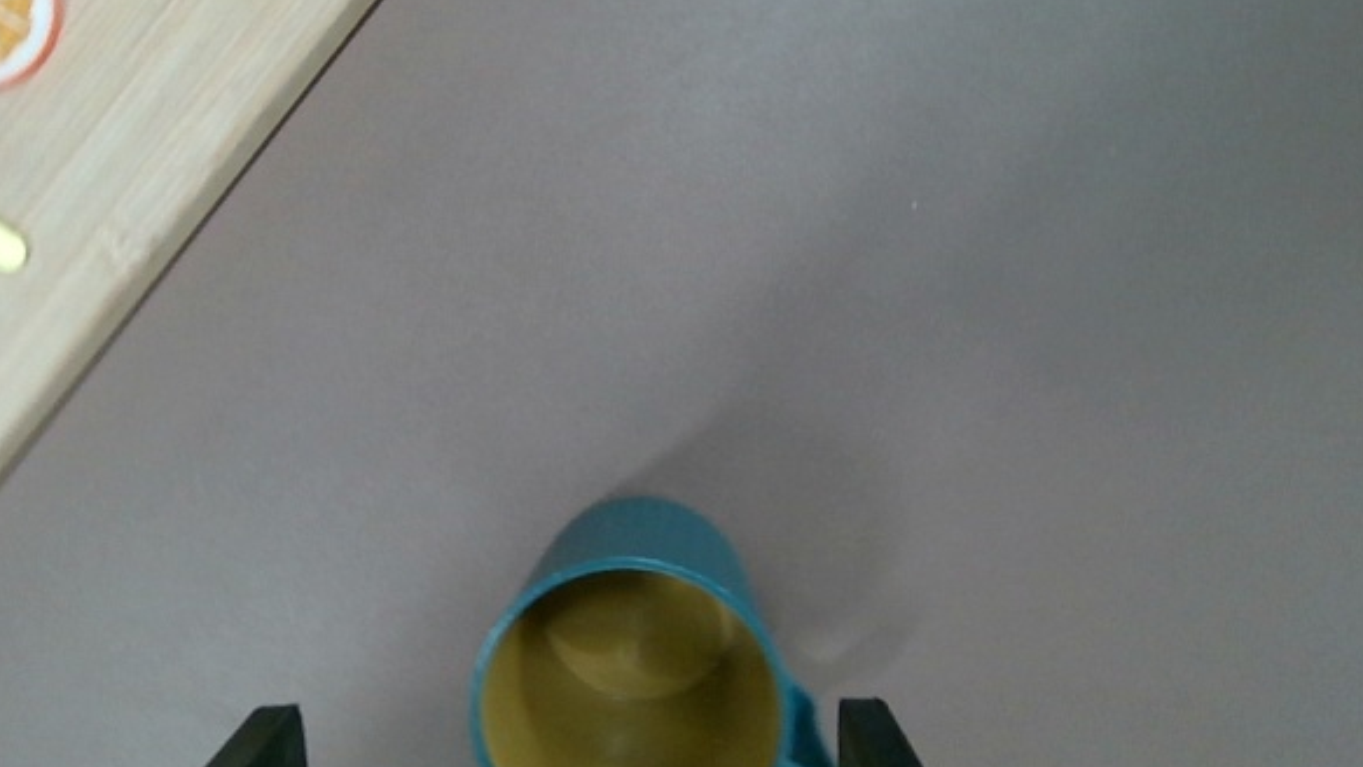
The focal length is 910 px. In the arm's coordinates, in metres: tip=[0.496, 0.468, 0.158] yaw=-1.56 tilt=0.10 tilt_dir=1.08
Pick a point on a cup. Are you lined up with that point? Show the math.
Cup: pixel (632, 716)
Where the gripper would land: (637, 526)
Error right in the image ≈ -0.002 m
Error up in the image ≈ -0.064 m
Image right, in the arm's axes = (cos(yaw), sin(yaw)) = (cos(-1.56), sin(-1.56)) = (0.011, -1.000)
Image up, in the arm's axes = (-sin(yaw), cos(yaw)) = (1.000, 0.011)
Move = error right * image right + error up * image up = -0.002 * (0.011, -1.000) + (-0.064) * (1.000, 0.011) = (-0.064, 0.001) m
Goal = tip + move = (0.496, 0.468) + (-0.064, 0.001) = (0.432, 0.469) m
Length of the move = sqrt((-0.064)^2 + 0.001^2) = 0.064 m
Lined up (within 0.02 m)? 0.064 >= 0.02, so no
